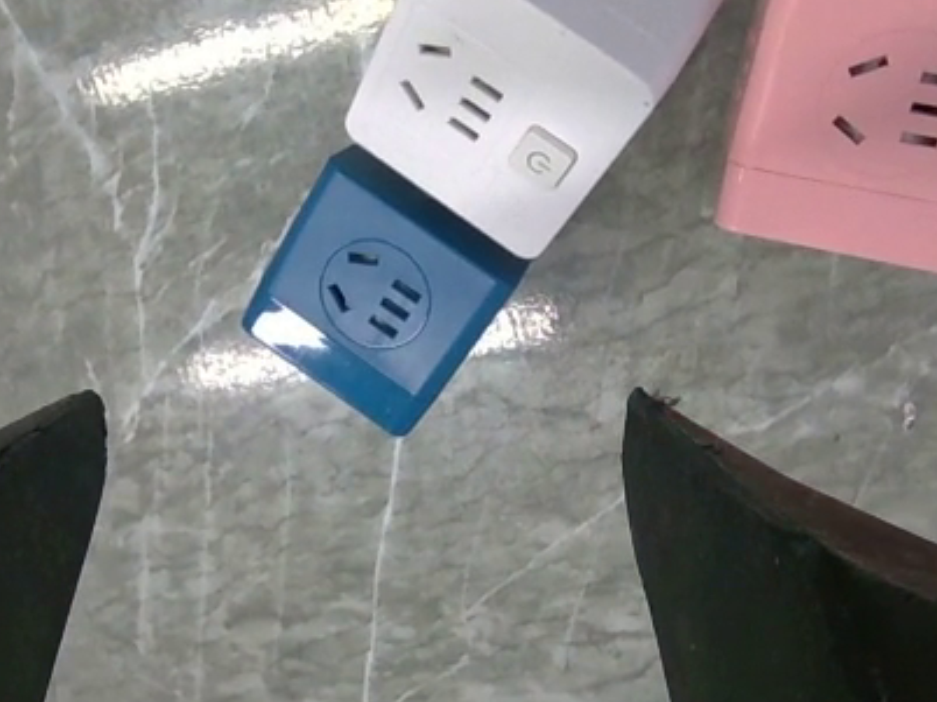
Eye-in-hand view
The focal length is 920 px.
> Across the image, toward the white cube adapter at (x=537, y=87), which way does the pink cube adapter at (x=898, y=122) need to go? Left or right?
left
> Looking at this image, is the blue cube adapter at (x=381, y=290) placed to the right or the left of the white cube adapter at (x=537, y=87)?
left
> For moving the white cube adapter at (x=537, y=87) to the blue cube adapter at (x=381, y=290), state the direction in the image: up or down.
down
